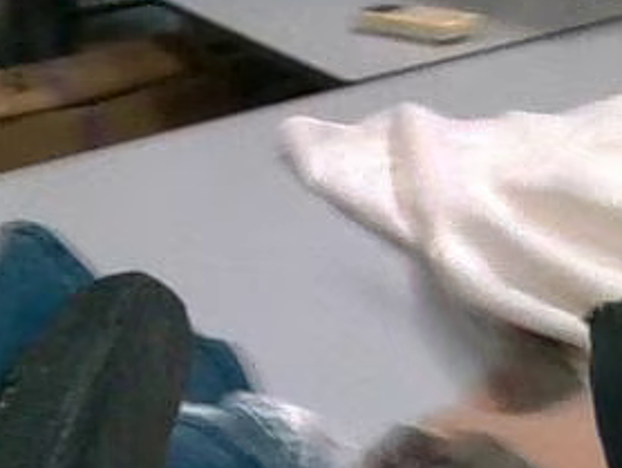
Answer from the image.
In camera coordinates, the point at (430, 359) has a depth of 39.6 centimetres.
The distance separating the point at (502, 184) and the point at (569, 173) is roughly 4.7 centimetres.
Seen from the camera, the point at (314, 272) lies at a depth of 47.4 centimetres.
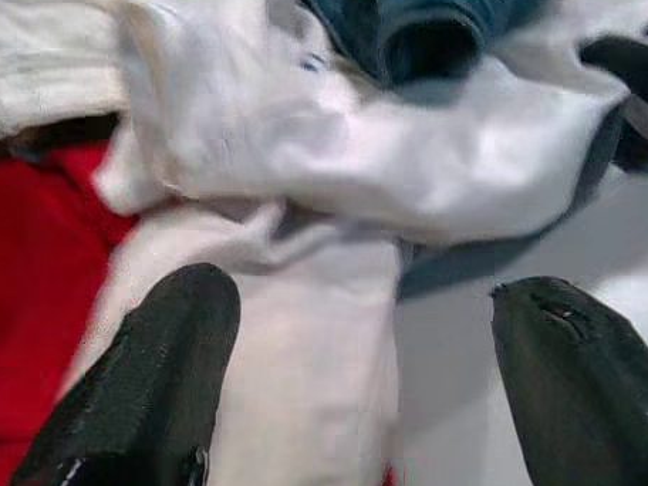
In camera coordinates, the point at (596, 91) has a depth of 21.8 centimetres.
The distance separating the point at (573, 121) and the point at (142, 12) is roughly 15.2 centimetres.
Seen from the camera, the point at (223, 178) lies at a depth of 17.5 centimetres.
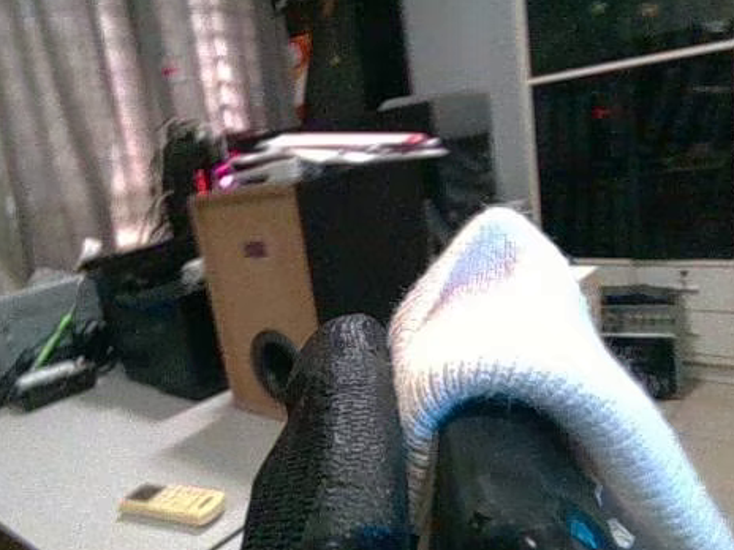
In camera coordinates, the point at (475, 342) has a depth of 7.2 centimetres.
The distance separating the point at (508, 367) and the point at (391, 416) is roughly 1.3 centimetres.
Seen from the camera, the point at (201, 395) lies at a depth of 106.0 centimetres.
